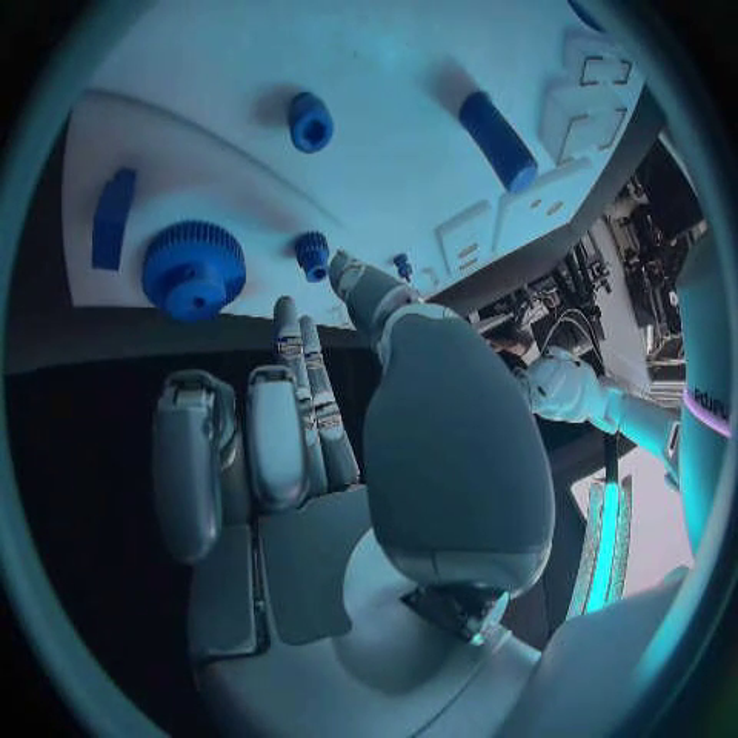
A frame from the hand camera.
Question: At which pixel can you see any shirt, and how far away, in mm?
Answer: not in view

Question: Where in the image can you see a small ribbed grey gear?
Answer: no small ribbed grey gear in this image

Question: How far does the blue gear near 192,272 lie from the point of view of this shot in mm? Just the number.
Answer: 79

